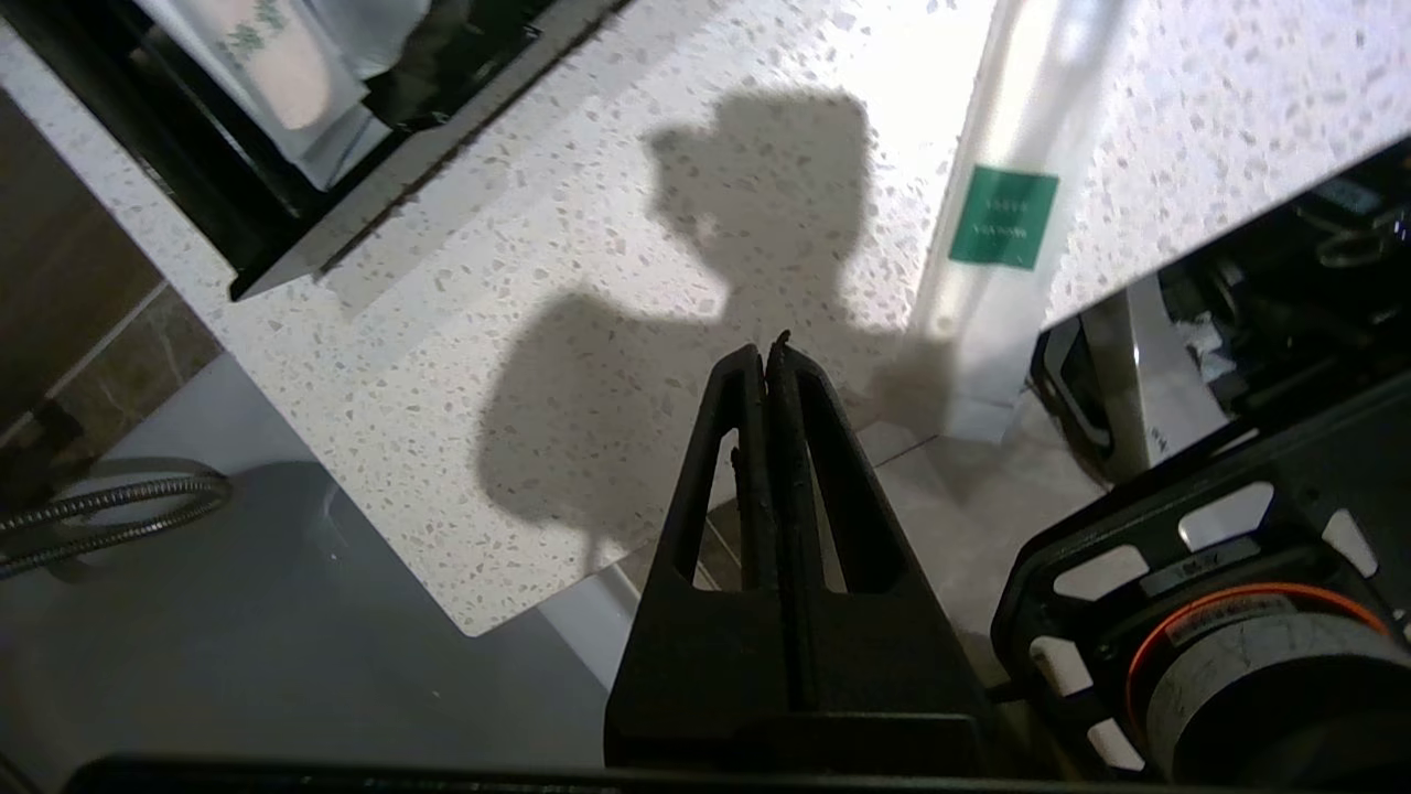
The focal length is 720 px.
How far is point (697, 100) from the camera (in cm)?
22.4
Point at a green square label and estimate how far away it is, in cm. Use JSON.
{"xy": [1001, 216], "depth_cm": 21.3}
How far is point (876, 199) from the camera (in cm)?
22.5
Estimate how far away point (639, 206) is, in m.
0.238
